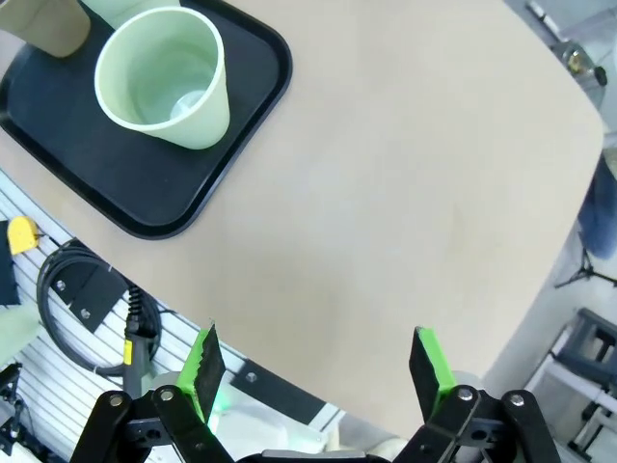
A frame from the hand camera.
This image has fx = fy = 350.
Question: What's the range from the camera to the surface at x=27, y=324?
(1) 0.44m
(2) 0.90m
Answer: 1

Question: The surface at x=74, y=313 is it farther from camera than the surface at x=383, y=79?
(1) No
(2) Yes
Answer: 2

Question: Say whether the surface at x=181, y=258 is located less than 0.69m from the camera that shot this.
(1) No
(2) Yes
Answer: 2

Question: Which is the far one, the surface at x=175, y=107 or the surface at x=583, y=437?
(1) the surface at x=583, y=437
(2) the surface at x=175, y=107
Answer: 1

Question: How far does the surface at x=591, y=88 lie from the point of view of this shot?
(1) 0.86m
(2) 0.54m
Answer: 1

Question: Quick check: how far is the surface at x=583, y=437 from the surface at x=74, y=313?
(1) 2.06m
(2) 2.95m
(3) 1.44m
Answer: 2

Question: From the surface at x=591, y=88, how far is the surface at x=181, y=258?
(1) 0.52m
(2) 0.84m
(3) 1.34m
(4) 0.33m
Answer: 3

